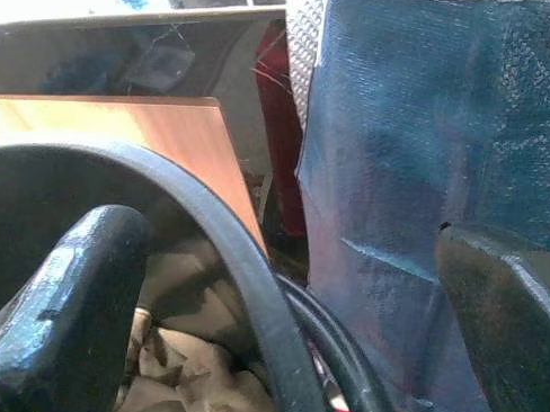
<question>Which one is less deep in the scene, the spot at 503,338 or the spot at 502,220?</question>
<answer>the spot at 503,338</answer>
<question>how far away is the spot at 81,341 from the camera in this shot</question>
<answer>2.6in</answer>
<question>Please determine how far apart the spot at 81,341 and the spot at 502,220 are.</question>
<answer>10.6in</answer>
